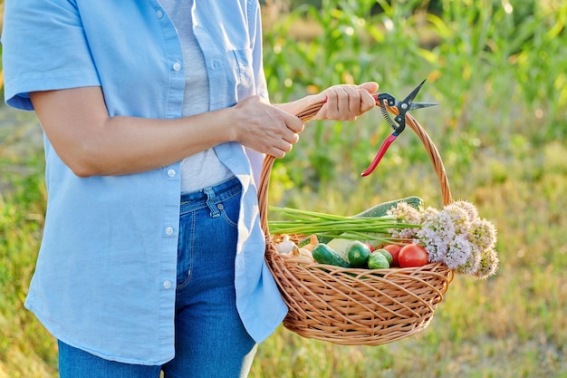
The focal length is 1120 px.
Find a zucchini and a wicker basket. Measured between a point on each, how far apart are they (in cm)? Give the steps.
Zucchini: at (374, 214), depth ≈ 246.7 cm
Wicker basket: at (356, 288), depth ≈ 209.7 cm
Gap in the image plane ≈ 14.5 cm
Depth gap = 246.7 − 209.7 = 37.0 cm
Straight-line distance = √(gap in the image plane² + depth gap²) = √(14.5² + 37.0²) = 39.7 cm
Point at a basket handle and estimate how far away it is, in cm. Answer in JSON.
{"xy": [311, 115], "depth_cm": 216.1}
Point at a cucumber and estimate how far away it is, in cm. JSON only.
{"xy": [328, 256], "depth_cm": 218.1}
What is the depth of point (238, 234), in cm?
209.7
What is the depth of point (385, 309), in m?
2.119
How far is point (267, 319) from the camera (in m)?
2.140
